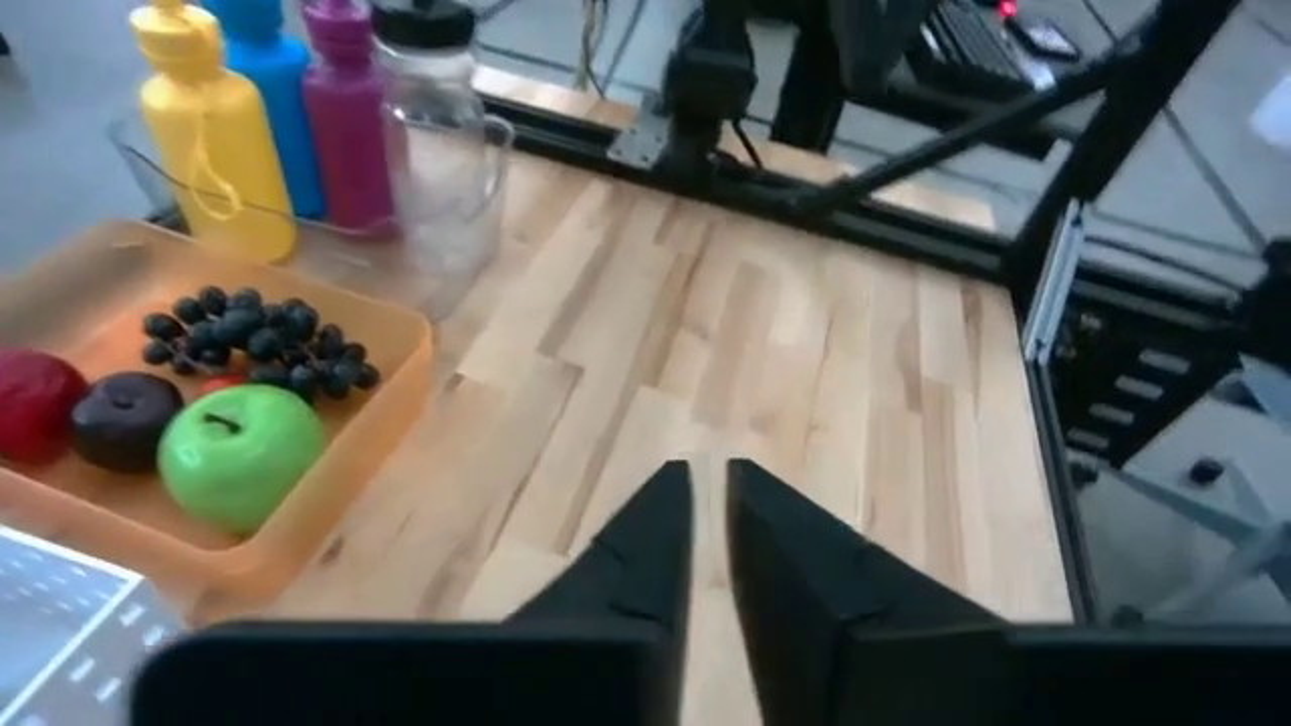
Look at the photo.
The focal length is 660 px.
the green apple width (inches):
2.8
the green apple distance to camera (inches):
13.2
